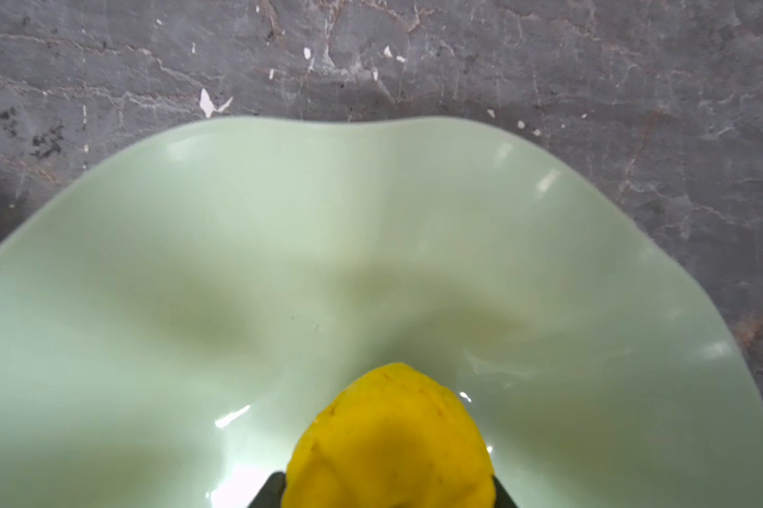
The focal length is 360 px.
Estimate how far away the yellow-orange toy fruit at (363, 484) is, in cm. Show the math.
Real span ≈ 4.6 cm
Edge pixels: (287, 484), (492, 484)
Span in pixels = 492 − 287 = 205 px
Distance from the camera = focal length × real span ÷ span in pixels = 360 × 4.6 ÷ 205 = 8.1 cm
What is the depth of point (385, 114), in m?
0.139
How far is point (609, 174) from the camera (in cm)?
15.0
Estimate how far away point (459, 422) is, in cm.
8.6
